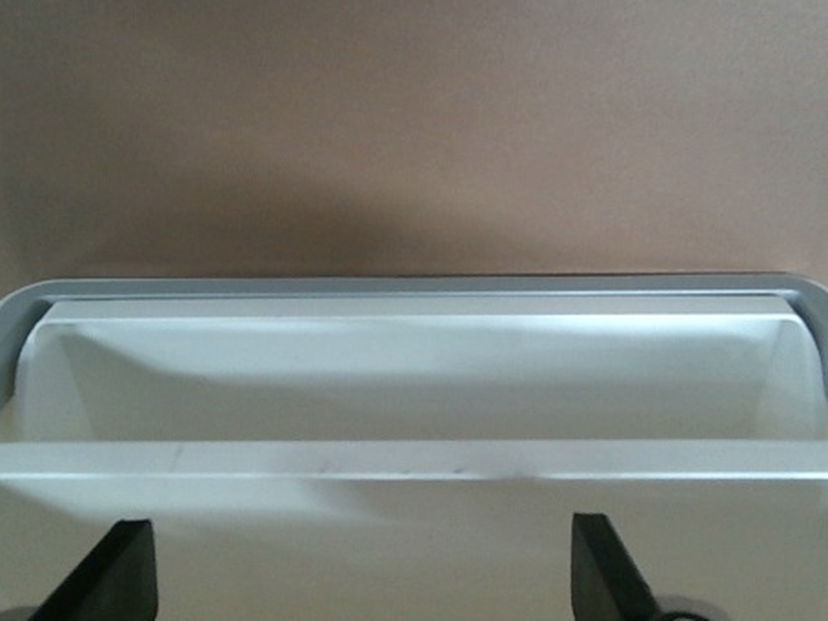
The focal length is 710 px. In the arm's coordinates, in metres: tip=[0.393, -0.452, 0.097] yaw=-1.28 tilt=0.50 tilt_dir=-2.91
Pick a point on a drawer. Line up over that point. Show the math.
Drawer: at (406, 523)
Going straight down, the gripper lands at: (370, 490)
Gap right in the picture ≈ 0.009 m
Gap up in the picture ≈ -0.010 m
Picture right, in the arm's axes = (cos(yaw), sin(yaw)) = (cos(-1.28), sin(-1.28)) = (0.287, -0.958)
Picture up, in the arm's axes = (-sin(yaw), cos(yaw)) = (0.958, 0.287)
Move = gap right × picture right + gap up × picture up = 0.009 × (0.287, -0.958) + (-0.010) × (0.958, 0.287) = (-0.007, -0.011) m
New position = tip + move = (0.393, -0.452) + (-0.007, -0.011) = (0.386, -0.463) m
Distance to move = √((-0.007)² + (-0.011)²) = 0.013 m
Already lined up (within 0.02 m)? 0.013 < 0.02, so yes
